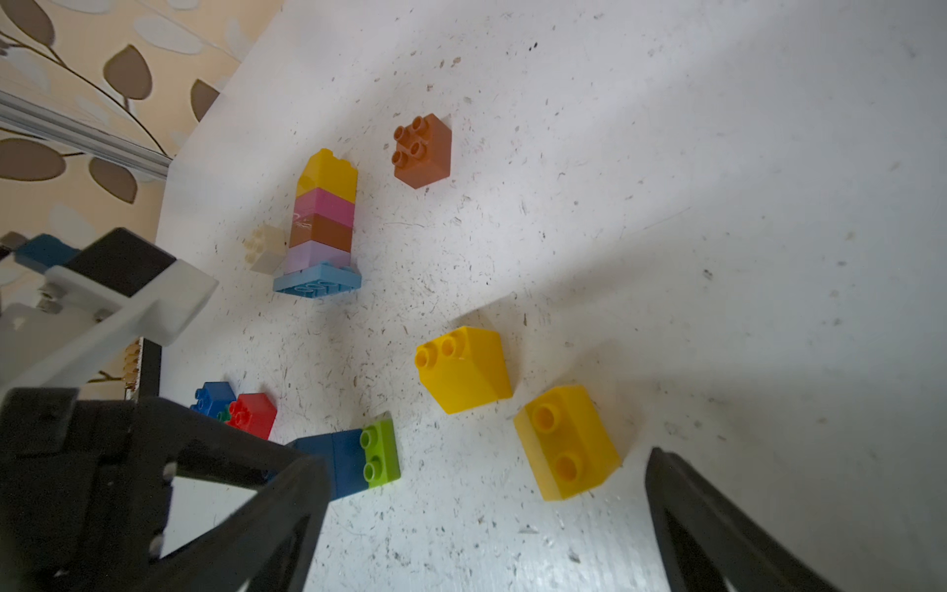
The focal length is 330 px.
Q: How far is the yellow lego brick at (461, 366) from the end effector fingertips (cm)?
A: 5.8
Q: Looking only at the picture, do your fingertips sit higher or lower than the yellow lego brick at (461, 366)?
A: lower
